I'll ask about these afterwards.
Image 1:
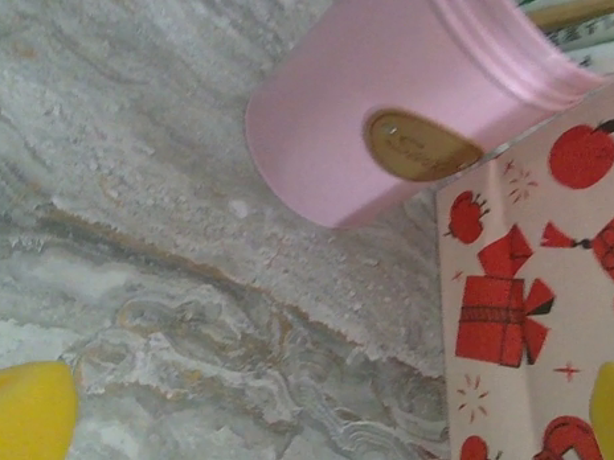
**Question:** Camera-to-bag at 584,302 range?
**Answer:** 9.3 inches or so.

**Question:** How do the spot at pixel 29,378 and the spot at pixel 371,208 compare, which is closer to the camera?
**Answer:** The spot at pixel 29,378 is closer to the camera.

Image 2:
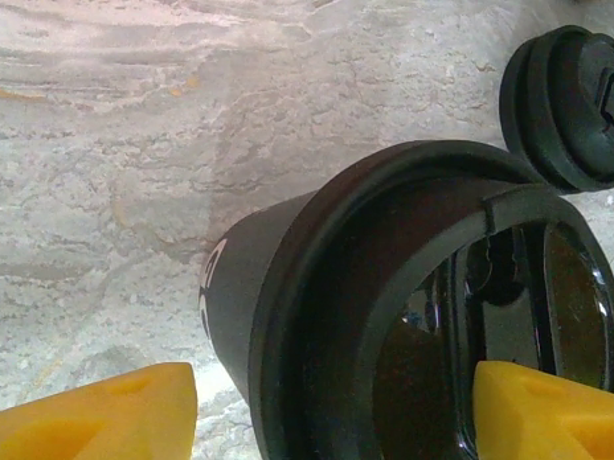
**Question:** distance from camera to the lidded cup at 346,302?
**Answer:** That's 3.4 inches.

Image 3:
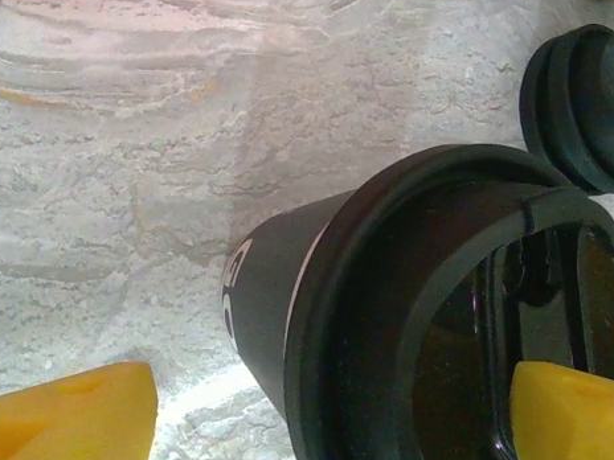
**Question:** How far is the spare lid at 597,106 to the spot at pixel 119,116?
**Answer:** It comes to 8.2 inches.

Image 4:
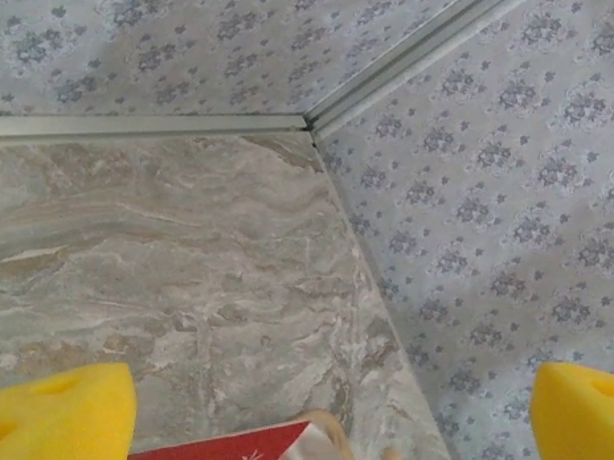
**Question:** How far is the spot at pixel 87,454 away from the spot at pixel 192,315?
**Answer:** Straight line: 19.3 inches.

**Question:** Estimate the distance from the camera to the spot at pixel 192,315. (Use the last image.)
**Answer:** Somewhere near 22.0 inches.

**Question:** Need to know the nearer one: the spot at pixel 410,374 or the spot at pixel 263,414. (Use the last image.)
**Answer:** It's the spot at pixel 263,414.

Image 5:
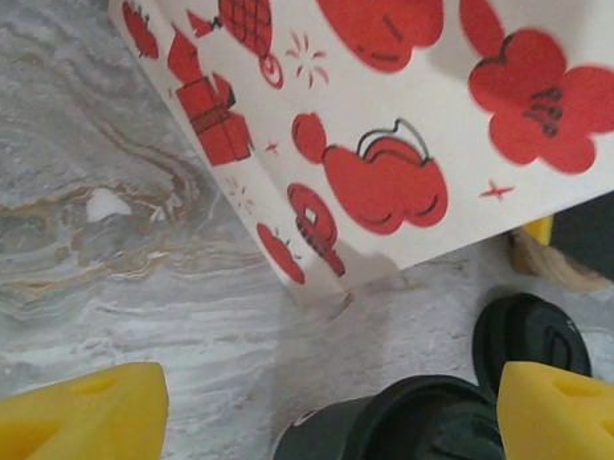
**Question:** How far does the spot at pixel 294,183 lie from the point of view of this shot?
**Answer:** It's 9.5 inches away.

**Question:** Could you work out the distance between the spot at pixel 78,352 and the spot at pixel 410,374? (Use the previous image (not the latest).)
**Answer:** 18.7 inches

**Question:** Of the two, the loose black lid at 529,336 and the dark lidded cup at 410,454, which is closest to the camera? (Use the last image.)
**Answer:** The dark lidded cup is nearer.

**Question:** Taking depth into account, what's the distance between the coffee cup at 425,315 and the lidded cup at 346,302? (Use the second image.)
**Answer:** Close to 0.6 inches.

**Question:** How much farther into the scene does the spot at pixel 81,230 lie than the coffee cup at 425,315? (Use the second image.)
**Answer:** by 3.5 inches

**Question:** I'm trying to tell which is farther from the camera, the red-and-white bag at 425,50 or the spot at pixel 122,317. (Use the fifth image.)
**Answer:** Farther: the spot at pixel 122,317

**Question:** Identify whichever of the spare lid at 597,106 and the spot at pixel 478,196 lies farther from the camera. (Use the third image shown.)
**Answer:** The spare lid at 597,106 lies farther out.

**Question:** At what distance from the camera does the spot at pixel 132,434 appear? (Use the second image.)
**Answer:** Depth: 2.7 inches.

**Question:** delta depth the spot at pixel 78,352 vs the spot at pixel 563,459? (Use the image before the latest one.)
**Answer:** My estimate is 15.2 inches.

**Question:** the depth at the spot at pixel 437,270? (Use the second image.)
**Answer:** Depth: 3.5 inches.

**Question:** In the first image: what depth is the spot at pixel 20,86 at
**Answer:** 8.9 inches.

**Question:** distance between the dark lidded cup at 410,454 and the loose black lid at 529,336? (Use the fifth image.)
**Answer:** They're about 7.8 inches apart.

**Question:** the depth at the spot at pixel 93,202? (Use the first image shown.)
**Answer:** I'd estimate 8.9 inches.

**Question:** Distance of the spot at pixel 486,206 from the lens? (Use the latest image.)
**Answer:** Roughly 6.2 inches from the viewpoint.

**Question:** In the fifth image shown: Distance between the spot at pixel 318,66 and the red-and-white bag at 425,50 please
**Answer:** Looks like 2.0 inches.

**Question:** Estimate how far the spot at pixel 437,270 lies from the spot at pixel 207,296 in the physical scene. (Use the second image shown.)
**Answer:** It's about 4.2 inches.

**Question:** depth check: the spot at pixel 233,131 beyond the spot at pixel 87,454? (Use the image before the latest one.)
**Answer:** Yes

